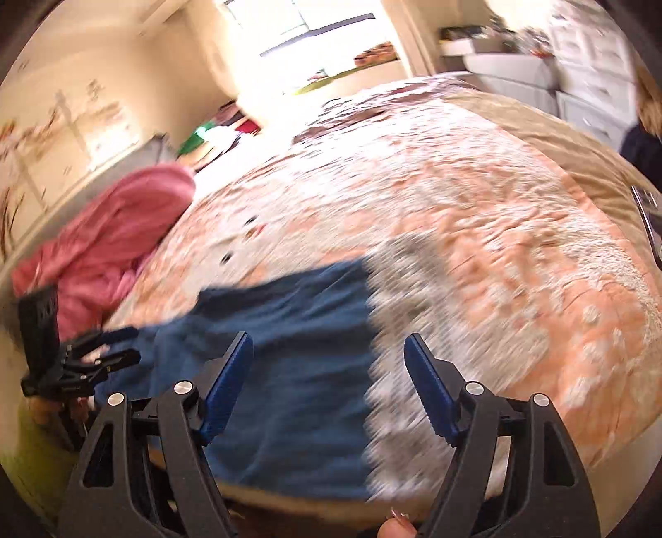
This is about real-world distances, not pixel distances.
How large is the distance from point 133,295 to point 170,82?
301.5 centimetres

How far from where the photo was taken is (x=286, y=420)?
15.6 centimetres

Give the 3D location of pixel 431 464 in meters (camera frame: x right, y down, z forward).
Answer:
(0.055, 0.104, 0.099)

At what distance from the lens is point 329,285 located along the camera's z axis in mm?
243

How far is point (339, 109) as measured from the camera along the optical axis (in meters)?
1.057

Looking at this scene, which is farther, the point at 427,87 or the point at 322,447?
the point at 427,87

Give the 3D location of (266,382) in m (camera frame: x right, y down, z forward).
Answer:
(-0.051, 0.091, 0.190)

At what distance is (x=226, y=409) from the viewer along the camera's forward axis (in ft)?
0.257

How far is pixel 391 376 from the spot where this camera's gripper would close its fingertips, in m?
0.059

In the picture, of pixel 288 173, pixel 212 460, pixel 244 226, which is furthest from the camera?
pixel 288 173

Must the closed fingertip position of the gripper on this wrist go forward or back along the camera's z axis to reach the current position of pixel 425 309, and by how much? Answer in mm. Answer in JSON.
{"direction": "forward", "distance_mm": 52}

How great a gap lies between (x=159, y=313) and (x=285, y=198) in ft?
1.140

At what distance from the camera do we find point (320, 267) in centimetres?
27.1

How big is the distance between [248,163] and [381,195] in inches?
35.86

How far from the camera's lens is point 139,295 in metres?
0.536

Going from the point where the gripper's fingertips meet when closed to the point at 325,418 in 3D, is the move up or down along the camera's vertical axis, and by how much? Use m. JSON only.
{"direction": "down", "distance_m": 0.062}

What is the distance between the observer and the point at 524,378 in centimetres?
11.2

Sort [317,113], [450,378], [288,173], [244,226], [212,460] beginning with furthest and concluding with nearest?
[317,113] → [288,173] → [244,226] → [212,460] → [450,378]

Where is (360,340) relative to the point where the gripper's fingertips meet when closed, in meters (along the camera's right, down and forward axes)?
(0.023, 0.016, 0.058)

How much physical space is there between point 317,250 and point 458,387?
0.262 meters

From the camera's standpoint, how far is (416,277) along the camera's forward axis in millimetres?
204

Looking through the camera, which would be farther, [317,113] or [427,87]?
[317,113]

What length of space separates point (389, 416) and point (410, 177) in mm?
317

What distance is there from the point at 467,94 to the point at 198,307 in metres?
0.916

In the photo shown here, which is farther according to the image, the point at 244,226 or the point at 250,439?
the point at 244,226

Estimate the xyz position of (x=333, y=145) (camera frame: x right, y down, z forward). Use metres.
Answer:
(0.013, -0.353, 0.648)

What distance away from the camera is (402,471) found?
0.105m
